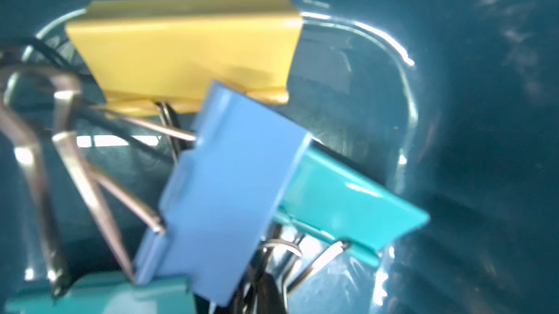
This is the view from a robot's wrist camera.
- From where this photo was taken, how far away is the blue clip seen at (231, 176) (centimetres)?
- 7.2 cm
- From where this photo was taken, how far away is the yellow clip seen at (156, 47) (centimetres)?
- 6.8 cm
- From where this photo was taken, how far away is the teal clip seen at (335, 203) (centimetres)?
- 8.9 cm
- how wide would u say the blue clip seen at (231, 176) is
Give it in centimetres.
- 3.1 cm
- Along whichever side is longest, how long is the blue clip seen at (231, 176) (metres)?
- 0.053 m
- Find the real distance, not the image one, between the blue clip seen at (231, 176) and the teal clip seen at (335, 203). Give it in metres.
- 0.040 m
